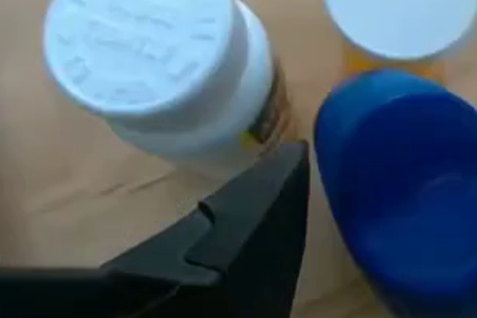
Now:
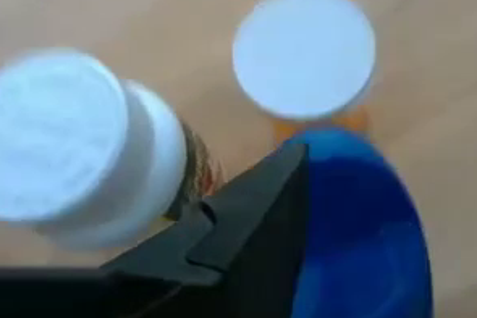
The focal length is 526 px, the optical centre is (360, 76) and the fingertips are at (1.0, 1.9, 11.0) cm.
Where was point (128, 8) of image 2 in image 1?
out of view
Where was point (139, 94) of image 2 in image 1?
[236, 0]
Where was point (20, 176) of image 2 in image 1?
[121, 65]
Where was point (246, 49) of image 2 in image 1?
out of view
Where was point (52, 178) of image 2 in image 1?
[156, 70]
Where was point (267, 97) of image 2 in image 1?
[360, 33]
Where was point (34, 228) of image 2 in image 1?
[130, 123]
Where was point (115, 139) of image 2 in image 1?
[220, 37]
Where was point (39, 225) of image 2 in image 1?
[137, 119]
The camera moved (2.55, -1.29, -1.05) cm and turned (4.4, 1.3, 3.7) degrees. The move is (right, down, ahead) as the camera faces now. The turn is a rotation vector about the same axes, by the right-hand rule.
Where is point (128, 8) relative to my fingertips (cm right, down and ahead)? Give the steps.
In image 1: out of view, so can't triangulate
Estimated depth ≈ 24.7 cm
Right of the camera = (x − centre x) × depth / focal length = (128 − 360) × 24.7 / 526 = -10.9 cm
Down from the camera = (y − centre y) × depth / focal length = (8 − 76) × 24.7 / 526 = -3.2 cm
From the fingertips = (right, down, depth) − fingertips = (-10.9, -3.2, 24.7) − (1.0, 1.9, 11.0) = (-11.9, -5.1, 13.7) cm
Would the fingertips close on that exact spot? no
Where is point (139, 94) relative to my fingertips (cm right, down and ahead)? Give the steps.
In image 1: (236, 0)
Lens distortion: small
Without the rotation = (236, 0) rotated by (-4.4, -1.3, -3.7) degrees = (221, 49)
Parallax in x = 221 − 139 = 82 px
Pixels from centre = 221 − 360 = -139 px
Depth = (focal length × move right − pixels from centre × move ahead) / parallax = (526 × 2.55 − (-139) × (-1.05)) / 82 = (1341.3 − 145.95) / 82 = 1195.35 / 82 = 14.6 cm
Right of the camera = (x − centre x) × depth / focal length = (139 − 360) × 14.6 / 526 = -6.1 cm
Down from the camera = (y − centre y) × depth / focal length = (94 − 76) × 14.6 / 526 = 0.5 cm
From the fingertips = (right, down, depth) − fingertips = (-6.1, 0.5, 14.6) − (1.0, 1.9, 11.0) = (-7.1, -1.4, 3.6) cm
Would the fingertips close on that exact spot? no
